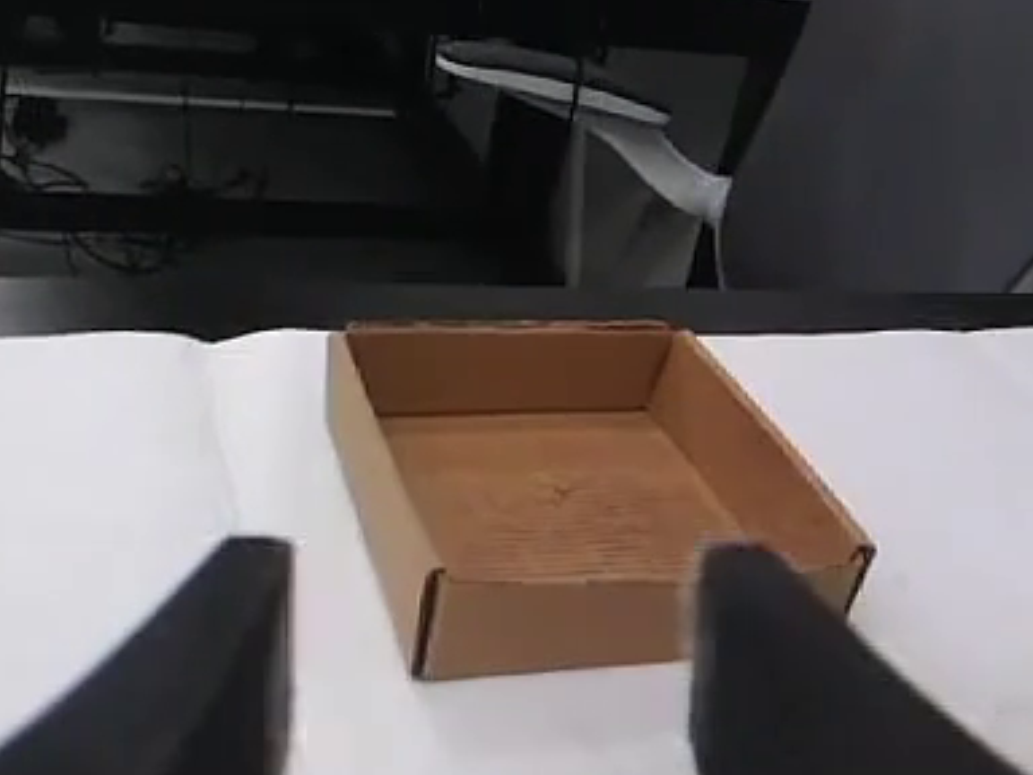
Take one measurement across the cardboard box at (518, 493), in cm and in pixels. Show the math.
Real span ≈ 16.2 cm
Endpoints: (357, 506), (810, 471)
Span in the image = √((810 − 357)² + (506 − 471)²) = 454 px
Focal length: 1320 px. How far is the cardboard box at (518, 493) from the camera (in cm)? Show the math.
Distance from the camera = focal length × real span / span in the image = 1320 × 16.2 / 454 = 47.1 cm
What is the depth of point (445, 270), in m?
2.30
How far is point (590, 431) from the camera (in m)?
0.55
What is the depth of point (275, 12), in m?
1.34
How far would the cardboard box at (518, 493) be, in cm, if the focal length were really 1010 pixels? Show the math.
Distance from the camera = focal length × real span / span in the image = 1010 × 16.2 / 454 = 36.0 cm
